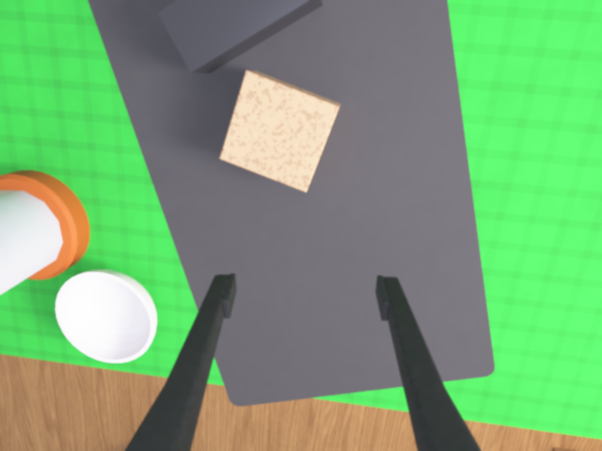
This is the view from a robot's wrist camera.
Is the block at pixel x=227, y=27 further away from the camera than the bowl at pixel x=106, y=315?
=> no
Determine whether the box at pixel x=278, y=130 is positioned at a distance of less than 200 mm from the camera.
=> no
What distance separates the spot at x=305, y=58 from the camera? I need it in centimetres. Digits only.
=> 29.6
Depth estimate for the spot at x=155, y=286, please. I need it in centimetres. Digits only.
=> 36.9
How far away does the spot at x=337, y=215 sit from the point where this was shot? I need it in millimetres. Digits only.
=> 329
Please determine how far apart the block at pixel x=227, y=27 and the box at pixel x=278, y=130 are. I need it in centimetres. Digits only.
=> 6.8
